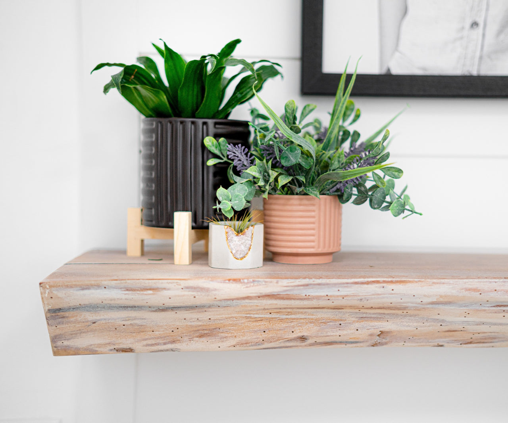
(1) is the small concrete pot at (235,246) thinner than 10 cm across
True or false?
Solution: True
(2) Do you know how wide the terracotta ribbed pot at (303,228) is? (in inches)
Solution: 4.1 in
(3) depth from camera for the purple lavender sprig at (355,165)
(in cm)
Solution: 79.4 cm
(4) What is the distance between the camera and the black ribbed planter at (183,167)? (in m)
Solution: 0.791 m
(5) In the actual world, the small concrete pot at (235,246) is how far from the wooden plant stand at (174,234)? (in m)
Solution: 0.089 m
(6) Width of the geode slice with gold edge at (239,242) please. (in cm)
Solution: 3.3 cm
